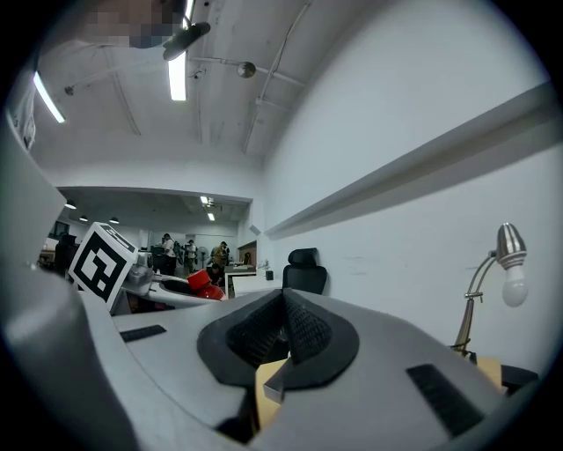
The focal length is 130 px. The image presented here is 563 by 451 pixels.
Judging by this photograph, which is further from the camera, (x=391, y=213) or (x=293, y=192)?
(x=293, y=192)

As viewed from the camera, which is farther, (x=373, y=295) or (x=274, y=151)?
(x=274, y=151)

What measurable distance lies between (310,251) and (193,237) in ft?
18.035

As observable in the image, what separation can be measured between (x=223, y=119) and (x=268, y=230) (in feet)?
7.092

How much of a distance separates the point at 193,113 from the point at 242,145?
47.32 inches

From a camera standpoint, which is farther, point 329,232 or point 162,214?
point 162,214

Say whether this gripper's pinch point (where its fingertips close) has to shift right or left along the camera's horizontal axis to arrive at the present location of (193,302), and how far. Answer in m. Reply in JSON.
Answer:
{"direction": "left", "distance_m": 0.098}

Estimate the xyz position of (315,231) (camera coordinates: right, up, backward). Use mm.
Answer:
(319, -58, -1238)

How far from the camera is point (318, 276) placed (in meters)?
1.020

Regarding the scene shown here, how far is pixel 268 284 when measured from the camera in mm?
1527

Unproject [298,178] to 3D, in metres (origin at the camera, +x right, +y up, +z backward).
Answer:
(0.168, 0.466, -1.278)

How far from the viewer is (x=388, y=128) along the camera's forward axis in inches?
17.82

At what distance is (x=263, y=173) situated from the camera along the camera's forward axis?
8.710ft

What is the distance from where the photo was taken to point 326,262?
1.061 metres

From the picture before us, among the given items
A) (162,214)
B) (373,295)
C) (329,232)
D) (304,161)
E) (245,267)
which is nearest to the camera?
(373,295)

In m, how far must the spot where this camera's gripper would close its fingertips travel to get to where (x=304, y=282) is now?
1.120

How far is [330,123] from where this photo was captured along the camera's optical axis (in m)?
0.849

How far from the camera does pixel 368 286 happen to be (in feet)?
2.261

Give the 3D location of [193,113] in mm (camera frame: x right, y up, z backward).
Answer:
(-1604, 2046, -1729)

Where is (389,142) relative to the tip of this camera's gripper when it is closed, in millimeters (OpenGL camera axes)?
(512, 443, -356)

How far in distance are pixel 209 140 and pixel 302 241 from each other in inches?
103.94

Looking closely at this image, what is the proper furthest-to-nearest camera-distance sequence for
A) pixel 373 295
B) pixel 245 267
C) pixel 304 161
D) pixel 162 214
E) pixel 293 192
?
pixel 162 214, pixel 245 267, pixel 293 192, pixel 304 161, pixel 373 295

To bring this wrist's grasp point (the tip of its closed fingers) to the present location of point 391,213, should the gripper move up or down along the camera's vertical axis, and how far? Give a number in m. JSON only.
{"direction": "up", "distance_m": 0.115}

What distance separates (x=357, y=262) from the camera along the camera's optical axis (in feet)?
2.579

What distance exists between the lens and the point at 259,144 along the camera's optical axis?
7.731 feet

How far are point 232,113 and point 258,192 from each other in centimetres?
153.2

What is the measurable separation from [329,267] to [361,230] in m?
0.417
